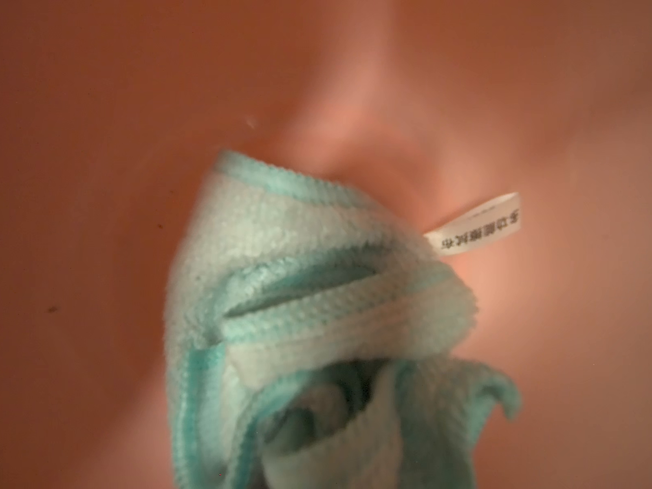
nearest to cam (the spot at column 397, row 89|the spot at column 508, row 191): The spot at column 397, row 89
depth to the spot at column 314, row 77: 4 inches
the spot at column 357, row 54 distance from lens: 4 inches
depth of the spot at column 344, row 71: 4 inches
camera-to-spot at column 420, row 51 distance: 4 inches
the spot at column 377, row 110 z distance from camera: 4 inches
